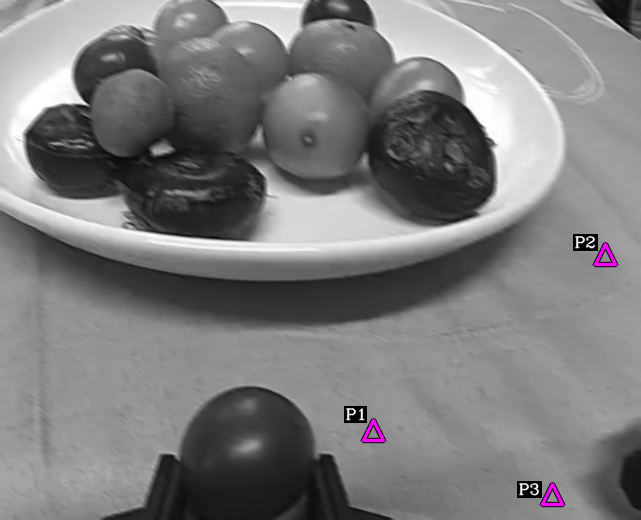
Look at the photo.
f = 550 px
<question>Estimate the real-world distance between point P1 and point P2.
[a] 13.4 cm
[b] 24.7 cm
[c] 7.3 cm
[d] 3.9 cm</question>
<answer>a</answer>
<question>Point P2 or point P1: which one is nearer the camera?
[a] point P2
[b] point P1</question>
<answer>b</answer>
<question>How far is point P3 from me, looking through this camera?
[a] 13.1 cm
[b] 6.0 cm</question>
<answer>a</answer>
